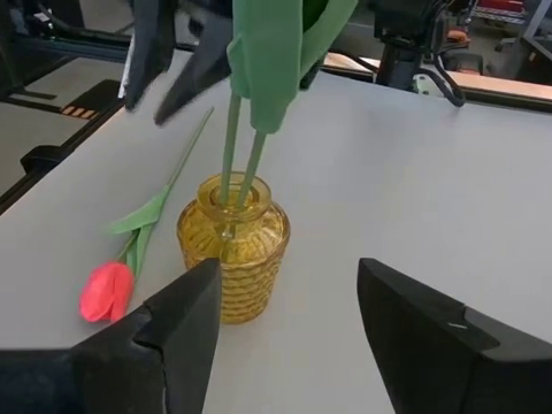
required lateral move for the yellow vase = Left
axial distance tip to the yellow vase = 10 cm
